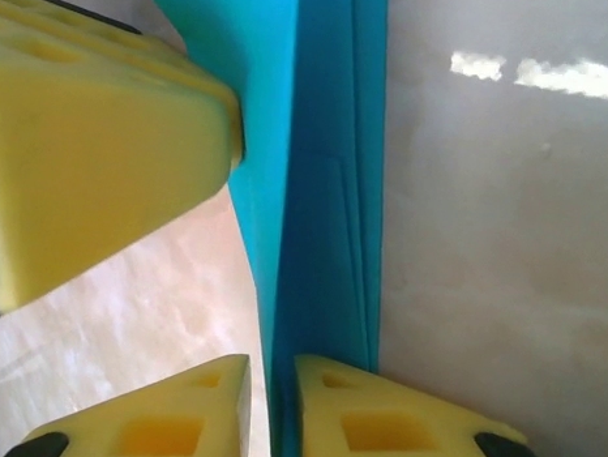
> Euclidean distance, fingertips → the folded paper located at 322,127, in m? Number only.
0.048
